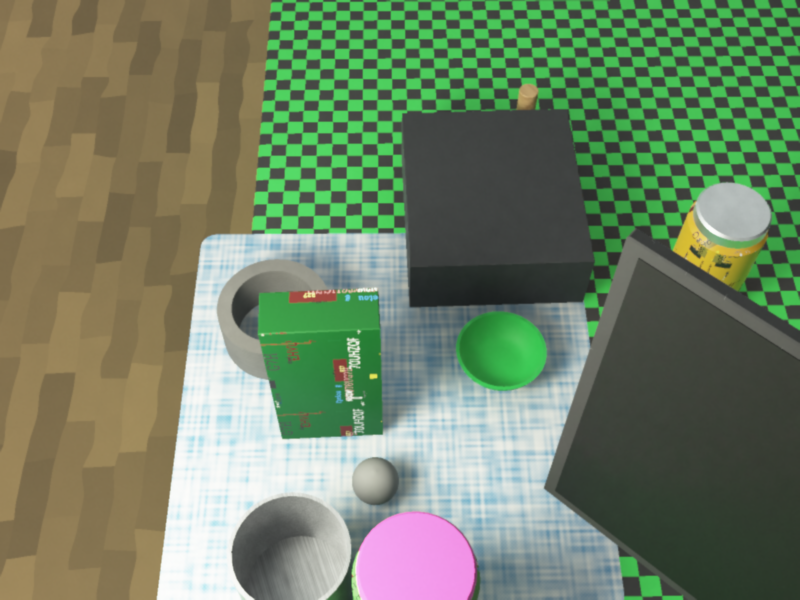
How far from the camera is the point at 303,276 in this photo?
90.0 cm

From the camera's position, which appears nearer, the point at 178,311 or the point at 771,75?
the point at 771,75

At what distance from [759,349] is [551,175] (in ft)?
1.67

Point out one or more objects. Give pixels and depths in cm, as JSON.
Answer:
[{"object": "jar", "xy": [725, 232], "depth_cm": 84.2}]

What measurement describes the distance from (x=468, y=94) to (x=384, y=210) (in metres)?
0.19

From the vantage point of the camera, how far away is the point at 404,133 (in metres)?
0.97

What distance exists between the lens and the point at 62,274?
6.109 feet

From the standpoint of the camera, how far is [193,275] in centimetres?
186.2

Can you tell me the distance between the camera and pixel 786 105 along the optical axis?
3.568 feet

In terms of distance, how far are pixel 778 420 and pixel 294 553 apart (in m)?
0.45

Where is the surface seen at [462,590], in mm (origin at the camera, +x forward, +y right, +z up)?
(655, 42, -195)

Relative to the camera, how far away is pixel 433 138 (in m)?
0.96

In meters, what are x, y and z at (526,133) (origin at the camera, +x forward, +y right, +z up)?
(0.969, 0.126, 0.166)

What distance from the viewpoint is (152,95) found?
6.958ft

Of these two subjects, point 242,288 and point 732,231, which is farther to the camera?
point 242,288

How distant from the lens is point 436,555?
0.67 metres

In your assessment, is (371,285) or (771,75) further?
(771,75)

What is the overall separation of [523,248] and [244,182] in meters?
1.19
